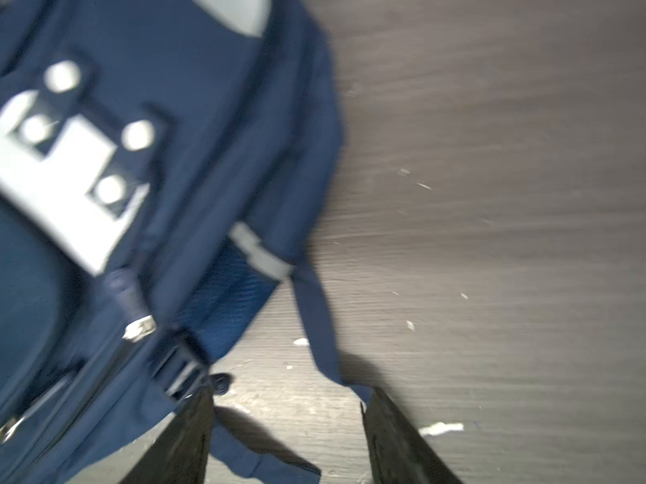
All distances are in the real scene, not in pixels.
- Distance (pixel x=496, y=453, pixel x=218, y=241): 23.1 cm
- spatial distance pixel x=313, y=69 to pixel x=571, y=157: 18.4 cm
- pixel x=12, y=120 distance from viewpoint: 13.6 cm
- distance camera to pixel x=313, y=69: 16.8 cm
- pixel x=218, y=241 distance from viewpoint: 15.5 cm
